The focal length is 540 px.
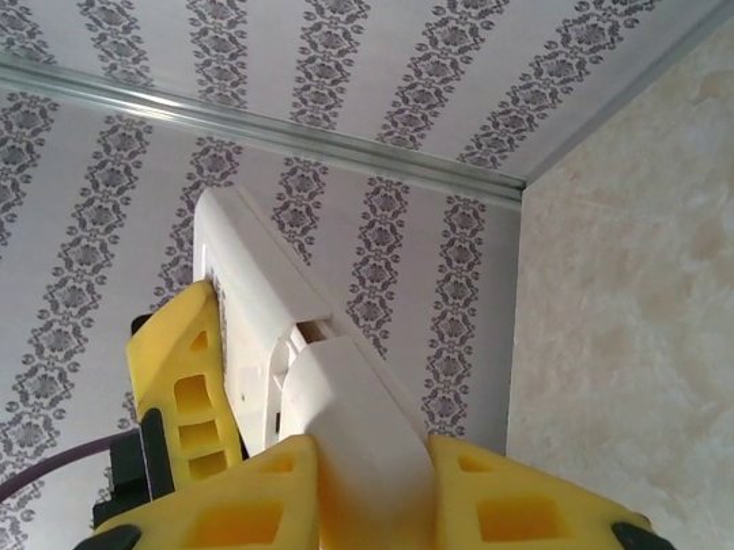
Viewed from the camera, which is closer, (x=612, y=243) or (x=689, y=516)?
(x=689, y=516)

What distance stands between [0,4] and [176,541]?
843mm

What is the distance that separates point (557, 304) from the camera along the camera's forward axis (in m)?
0.66

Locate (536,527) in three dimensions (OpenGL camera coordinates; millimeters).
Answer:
(21, -31, -67)

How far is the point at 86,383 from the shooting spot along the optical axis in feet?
2.33

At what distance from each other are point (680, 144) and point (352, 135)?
1.549ft

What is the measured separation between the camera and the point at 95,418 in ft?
2.30

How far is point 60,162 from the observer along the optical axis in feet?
2.53

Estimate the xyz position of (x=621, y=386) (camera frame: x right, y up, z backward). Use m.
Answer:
(0.246, -0.107, -0.513)

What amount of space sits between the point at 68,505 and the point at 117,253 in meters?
0.33

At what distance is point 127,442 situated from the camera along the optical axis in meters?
0.20

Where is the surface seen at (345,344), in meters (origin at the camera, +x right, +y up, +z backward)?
(-0.004, -0.013, -0.101)

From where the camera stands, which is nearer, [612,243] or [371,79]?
[612,243]

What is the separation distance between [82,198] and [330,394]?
79.6 centimetres

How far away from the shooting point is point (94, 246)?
2.467 feet

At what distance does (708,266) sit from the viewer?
435 millimetres

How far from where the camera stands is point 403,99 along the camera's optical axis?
72.6cm

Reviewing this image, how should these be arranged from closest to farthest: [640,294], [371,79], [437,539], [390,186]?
[437,539], [640,294], [371,79], [390,186]

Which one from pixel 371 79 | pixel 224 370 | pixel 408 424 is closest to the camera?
pixel 408 424

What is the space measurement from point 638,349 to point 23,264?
76.7 centimetres

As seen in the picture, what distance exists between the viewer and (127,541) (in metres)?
0.06

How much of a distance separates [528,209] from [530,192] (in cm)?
2.7

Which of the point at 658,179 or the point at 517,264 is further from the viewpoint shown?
the point at 517,264
